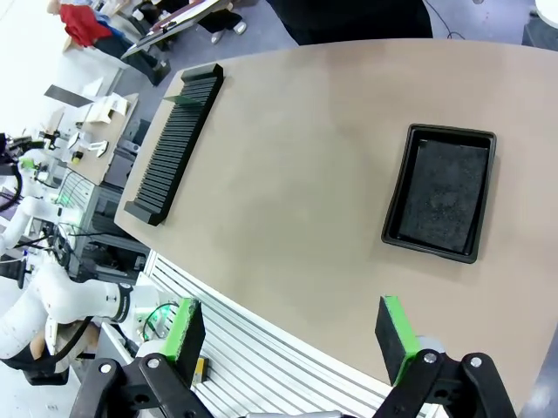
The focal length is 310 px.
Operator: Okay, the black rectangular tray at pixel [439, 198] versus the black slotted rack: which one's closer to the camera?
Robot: black rectangular tray
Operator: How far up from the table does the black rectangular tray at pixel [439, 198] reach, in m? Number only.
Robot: 0.027
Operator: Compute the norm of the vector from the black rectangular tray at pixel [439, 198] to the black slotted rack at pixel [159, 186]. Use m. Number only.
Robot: 0.705
